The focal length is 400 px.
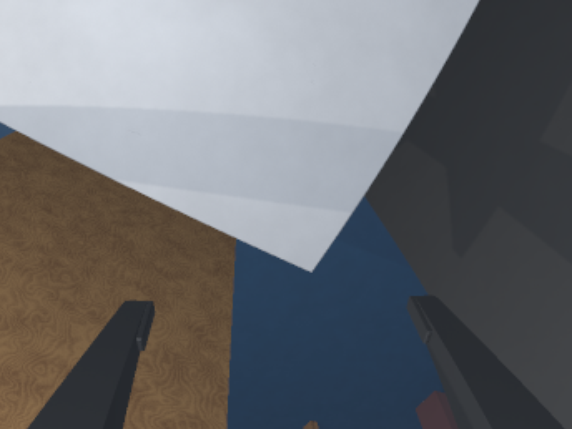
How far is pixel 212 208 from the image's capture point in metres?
0.413

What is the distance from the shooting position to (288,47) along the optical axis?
352 millimetres

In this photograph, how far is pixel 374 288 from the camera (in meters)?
1.423

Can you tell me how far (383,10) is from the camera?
343 millimetres

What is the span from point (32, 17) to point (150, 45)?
0.431 ft

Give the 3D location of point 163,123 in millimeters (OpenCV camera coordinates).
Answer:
(-118, -88, 371)

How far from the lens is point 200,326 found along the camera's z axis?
633mm

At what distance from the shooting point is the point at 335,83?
0.370 metres

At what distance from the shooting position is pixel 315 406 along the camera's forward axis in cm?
168.6

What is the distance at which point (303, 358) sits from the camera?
1.542 metres

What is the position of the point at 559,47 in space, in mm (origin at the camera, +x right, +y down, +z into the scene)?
(473, -274, 539)

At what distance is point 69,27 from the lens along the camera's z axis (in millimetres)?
319

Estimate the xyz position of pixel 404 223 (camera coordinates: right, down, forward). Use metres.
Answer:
(0.244, 0.020, 0.804)
